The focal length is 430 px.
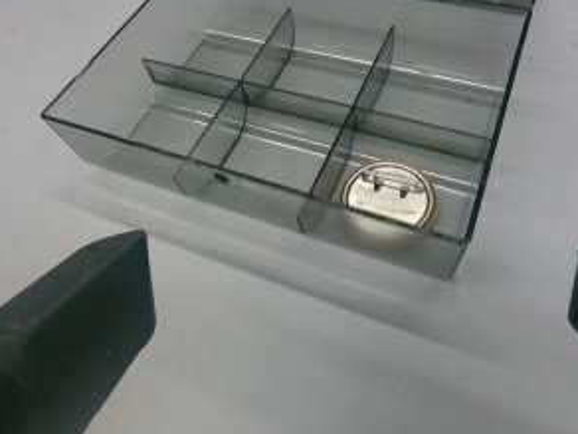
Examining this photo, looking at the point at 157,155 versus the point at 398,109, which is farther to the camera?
the point at 398,109

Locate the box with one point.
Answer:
[198,129]

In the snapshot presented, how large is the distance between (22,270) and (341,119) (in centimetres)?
16.4

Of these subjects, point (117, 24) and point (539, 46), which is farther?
point (117, 24)

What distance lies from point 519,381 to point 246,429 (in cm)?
10.0

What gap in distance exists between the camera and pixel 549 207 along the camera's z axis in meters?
0.179

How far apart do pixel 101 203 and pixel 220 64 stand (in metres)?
0.105

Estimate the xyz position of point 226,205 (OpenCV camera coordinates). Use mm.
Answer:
(-27, -5, 194)

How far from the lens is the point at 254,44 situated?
259mm

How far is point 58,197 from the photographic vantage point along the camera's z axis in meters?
0.225

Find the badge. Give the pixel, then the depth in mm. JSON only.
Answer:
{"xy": [388, 195], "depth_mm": 189}

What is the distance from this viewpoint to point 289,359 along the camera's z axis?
6.52 inches

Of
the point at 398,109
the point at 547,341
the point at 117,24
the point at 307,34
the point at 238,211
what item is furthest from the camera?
the point at 117,24

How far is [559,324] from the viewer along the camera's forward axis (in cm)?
15.5

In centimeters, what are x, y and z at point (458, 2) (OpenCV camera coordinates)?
(7.8, -9.8, 19.1)

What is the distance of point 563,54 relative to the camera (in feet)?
0.719

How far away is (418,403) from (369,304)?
0.040m

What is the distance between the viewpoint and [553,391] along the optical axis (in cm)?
14.5

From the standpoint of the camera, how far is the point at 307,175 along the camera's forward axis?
0.676 feet
